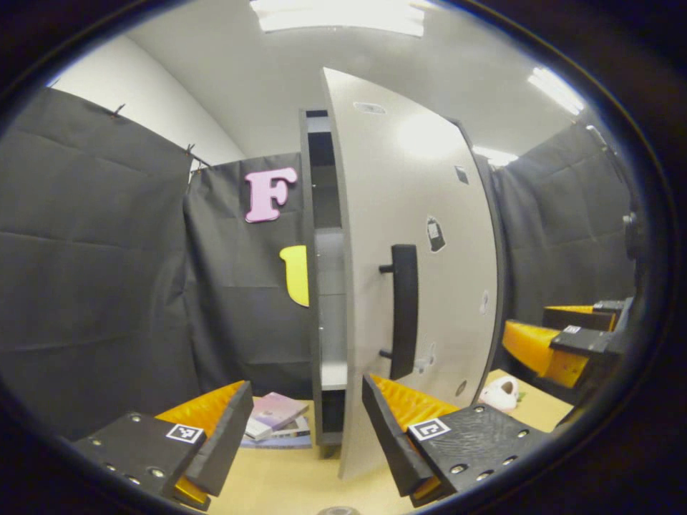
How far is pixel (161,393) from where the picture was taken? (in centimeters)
61.4
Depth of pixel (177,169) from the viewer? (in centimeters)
95.9
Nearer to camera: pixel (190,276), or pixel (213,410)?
pixel (213,410)
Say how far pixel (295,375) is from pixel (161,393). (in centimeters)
67.3
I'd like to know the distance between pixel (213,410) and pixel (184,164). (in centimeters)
148.2
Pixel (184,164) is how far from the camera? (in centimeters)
102.5
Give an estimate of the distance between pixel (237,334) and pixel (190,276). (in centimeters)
40.3
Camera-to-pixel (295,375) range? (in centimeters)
93.4
